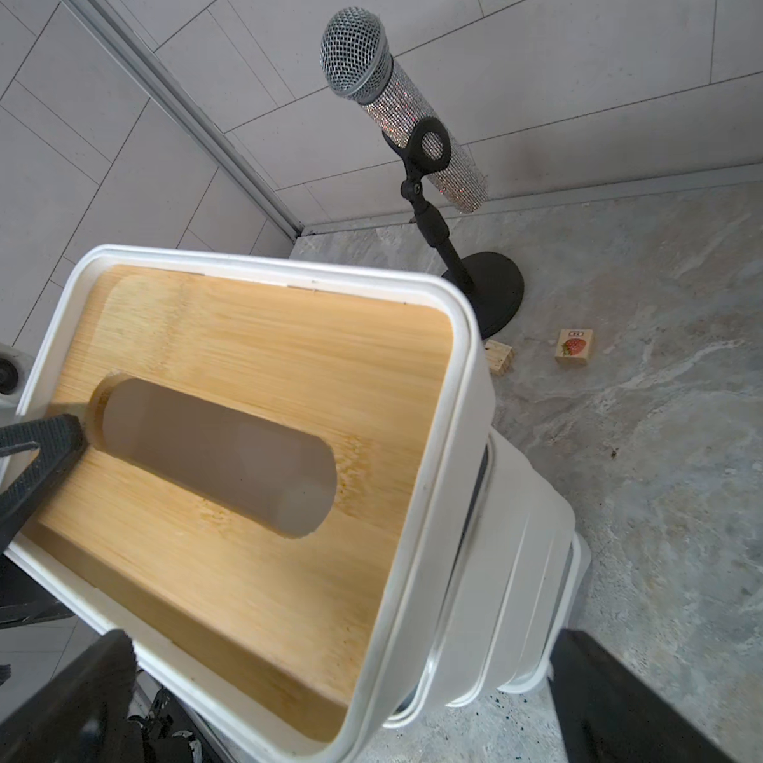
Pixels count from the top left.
- The gripper must shift which way to line up with the small wooden cube @ [576, 337], left or right?
[A] left
[B] right
- [B] right
- What's the approach distance from the fingertips to the small wooden cube @ [576, 337]?
[A] 22.8 centimeters
[B] 35.5 centimeters
[C] 55.4 centimeters
- [B] 35.5 centimeters
